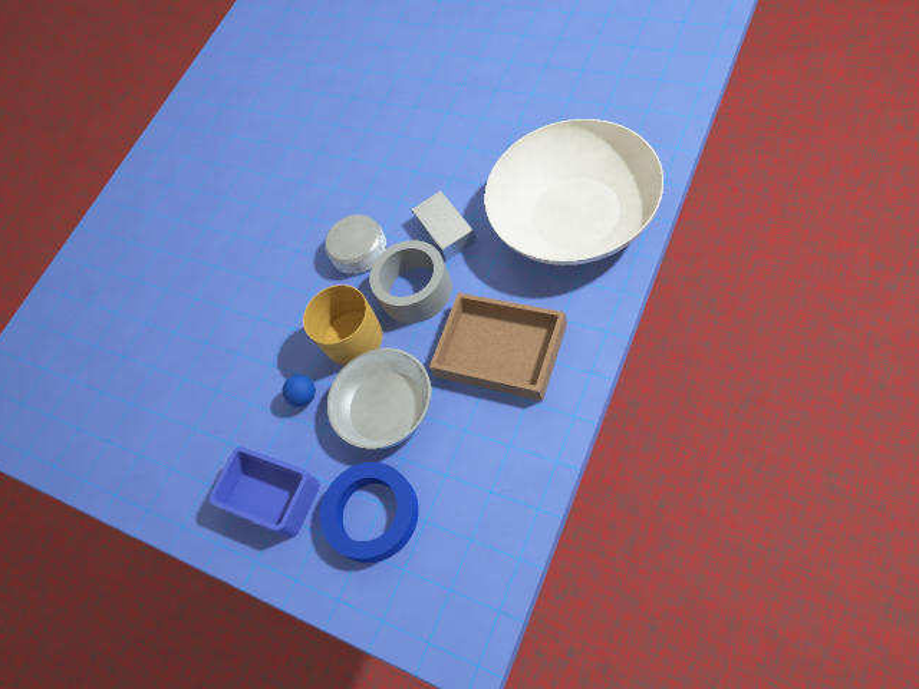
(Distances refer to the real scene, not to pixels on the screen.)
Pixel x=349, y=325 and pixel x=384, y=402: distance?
13.1 centimeters
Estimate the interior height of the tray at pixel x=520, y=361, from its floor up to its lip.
2.3 centimeters
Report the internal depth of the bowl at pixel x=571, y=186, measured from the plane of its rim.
5.5 centimeters
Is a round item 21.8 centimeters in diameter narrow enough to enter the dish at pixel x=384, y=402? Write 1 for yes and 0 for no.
0
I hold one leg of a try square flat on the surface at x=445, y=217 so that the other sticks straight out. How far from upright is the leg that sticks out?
0 degrees
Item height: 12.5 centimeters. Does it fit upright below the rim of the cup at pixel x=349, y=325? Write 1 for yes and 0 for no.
0
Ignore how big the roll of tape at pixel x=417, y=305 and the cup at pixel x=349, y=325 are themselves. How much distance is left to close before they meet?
1.4 centimeters
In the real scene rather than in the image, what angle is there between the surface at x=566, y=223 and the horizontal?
0 degrees
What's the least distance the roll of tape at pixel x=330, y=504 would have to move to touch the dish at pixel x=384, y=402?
1.5 centimeters
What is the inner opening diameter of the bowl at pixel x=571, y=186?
22.7 centimeters
